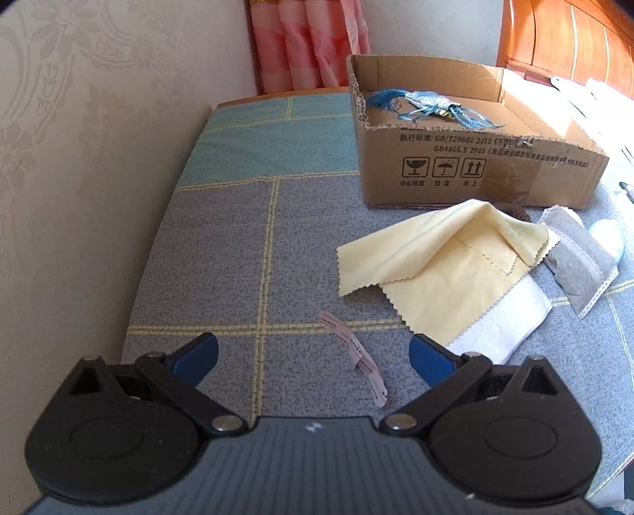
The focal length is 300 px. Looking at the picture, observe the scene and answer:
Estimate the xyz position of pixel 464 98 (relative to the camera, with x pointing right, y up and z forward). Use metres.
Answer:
(0.229, 0.254, 0.351)

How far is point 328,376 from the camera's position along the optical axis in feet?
0.543

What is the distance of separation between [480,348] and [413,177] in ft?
0.434

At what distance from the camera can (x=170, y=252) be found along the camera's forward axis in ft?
0.773

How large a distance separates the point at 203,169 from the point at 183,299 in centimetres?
16.4

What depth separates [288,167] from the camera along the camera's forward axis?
0.283 metres

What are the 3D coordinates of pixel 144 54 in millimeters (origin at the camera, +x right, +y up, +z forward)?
(-181, 226, 214)

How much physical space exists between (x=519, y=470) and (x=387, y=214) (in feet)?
0.701

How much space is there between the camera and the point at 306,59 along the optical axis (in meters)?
0.645

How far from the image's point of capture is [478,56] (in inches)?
34.54

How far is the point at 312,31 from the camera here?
23.15 inches

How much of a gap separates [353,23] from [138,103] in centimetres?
69.3

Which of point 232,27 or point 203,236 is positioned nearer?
point 203,236

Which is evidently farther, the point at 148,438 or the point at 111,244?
the point at 111,244

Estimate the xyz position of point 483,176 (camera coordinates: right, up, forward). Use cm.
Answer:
(13.5, 7.2, 20.0)

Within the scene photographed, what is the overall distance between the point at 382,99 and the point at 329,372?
33.0cm

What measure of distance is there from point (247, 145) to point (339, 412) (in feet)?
0.964

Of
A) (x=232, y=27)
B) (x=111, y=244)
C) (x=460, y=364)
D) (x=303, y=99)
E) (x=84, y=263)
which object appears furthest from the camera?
(x=232, y=27)

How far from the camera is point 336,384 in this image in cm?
16.2

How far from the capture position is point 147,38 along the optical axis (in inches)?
8.31

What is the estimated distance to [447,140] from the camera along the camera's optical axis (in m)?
0.178

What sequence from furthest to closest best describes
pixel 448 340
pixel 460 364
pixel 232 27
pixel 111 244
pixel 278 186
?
pixel 232 27 → pixel 278 186 → pixel 111 244 → pixel 448 340 → pixel 460 364

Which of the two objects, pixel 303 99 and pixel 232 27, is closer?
pixel 303 99
